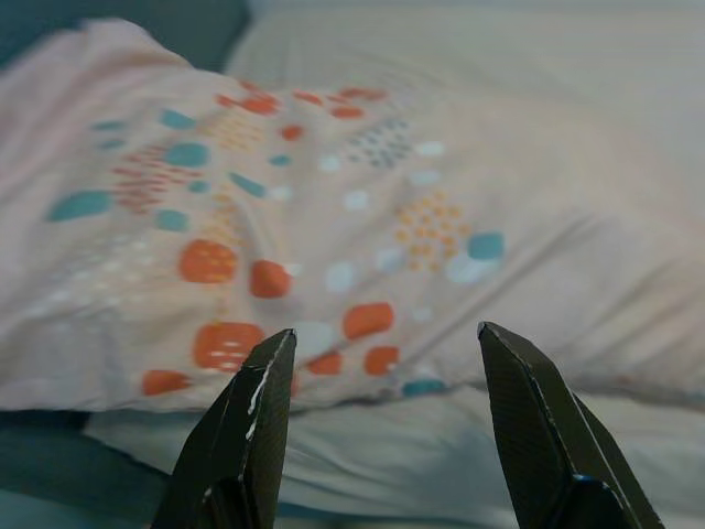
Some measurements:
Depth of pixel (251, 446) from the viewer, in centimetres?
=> roughly 7.5 centimetres
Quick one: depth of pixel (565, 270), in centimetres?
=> roughly 29.5 centimetres
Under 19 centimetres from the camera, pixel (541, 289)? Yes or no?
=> no
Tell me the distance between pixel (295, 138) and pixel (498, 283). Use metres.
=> roughly 0.188 metres
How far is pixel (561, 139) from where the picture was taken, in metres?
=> roughly 0.363 metres
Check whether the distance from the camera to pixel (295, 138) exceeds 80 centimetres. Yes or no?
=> no
